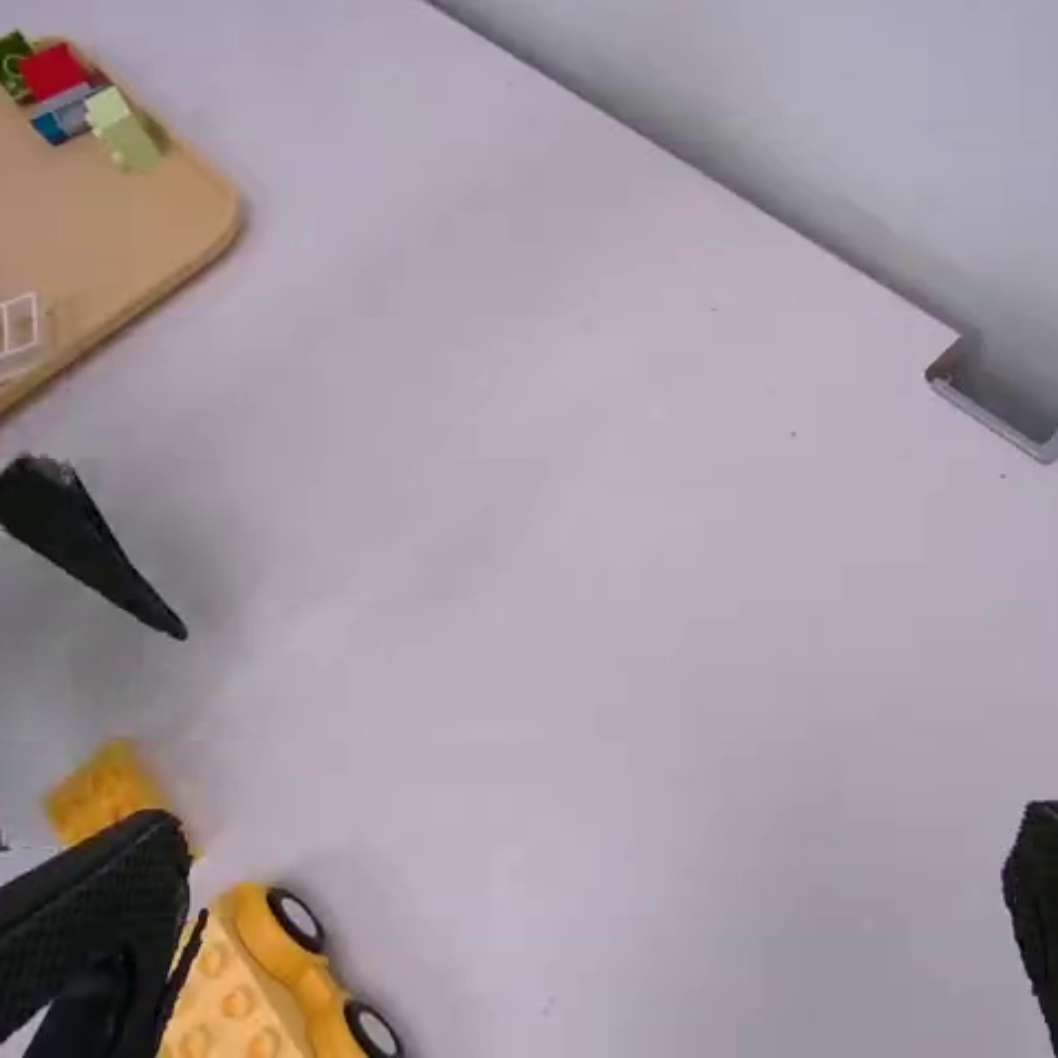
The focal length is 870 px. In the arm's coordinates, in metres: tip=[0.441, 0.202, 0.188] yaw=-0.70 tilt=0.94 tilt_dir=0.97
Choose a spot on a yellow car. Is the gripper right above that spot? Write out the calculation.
Yellow car: pixel (258, 997)
Spot straight below the gripper: (695, 945)
Gap right in the image ≈ -0.135 m
Gap up in the image ≈ -0.015 m
Image right, in the arm's axes = (cos(yaw), sin(yaw)) = (cos(-0.70), sin(-0.70)) = (0.765, -0.644)
Image up, in the arm's axes = (-sin(yaw), cos(yaw)) = (0.644, 0.765)
Move = gap right × image right + gap up × image up = -0.135 × (0.765, -0.644) + (-0.015) × (0.644, 0.765) = (-0.113, 0.075) m
Target = tip + move = (0.441, 0.202) + (-0.113, 0.075) = (0.328, 0.277) m
Distance to move = √((-0.113)² + 0.075²) = 0.136 m
Lined up (within 0.02 m)? 0.136 ≥ 0.02, so no
